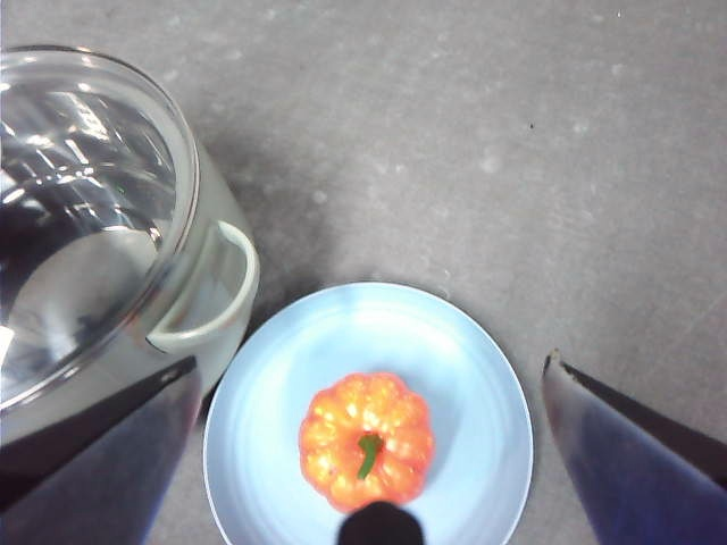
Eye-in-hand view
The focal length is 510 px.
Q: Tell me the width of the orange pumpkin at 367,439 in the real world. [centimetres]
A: 7.4 centimeters or so.
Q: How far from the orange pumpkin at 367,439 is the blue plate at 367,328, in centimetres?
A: Estimated: 10.2 centimeters.
